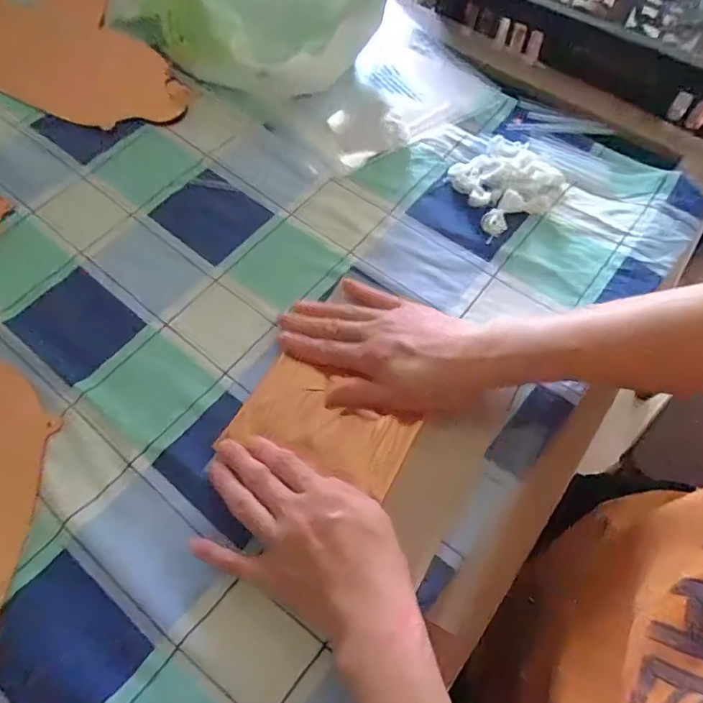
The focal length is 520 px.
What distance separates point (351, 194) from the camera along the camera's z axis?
473 mm

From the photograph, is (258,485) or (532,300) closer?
(258,485)

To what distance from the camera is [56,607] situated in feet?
1.043

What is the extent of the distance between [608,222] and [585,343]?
17.3 centimetres

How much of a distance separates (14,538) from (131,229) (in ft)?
0.851

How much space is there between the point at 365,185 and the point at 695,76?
0.342 m

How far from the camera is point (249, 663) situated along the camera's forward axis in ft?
1.009

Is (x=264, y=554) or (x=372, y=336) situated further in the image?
(x=372, y=336)

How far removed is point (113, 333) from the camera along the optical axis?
1.330 ft

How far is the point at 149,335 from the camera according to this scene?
15.95 inches

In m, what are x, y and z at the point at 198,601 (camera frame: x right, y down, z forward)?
(-0.095, 0.155, 0.321)

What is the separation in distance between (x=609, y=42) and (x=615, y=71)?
0.100 ft

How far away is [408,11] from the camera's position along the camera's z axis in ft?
1.948

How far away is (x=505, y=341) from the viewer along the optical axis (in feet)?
1.142

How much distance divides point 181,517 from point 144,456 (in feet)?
0.172

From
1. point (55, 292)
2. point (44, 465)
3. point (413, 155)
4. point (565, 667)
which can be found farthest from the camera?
point (413, 155)

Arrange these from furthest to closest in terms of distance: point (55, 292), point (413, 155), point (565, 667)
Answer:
point (413, 155)
point (55, 292)
point (565, 667)

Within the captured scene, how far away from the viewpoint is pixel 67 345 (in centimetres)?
40.0

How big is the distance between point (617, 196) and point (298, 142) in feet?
1.003

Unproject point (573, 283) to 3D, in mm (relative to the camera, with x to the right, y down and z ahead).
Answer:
(184, -56, 428)

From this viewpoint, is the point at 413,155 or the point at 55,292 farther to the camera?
the point at 413,155

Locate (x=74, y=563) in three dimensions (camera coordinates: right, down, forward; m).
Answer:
(-0.177, 0.135, 0.330)

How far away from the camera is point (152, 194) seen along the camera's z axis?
47.4 centimetres
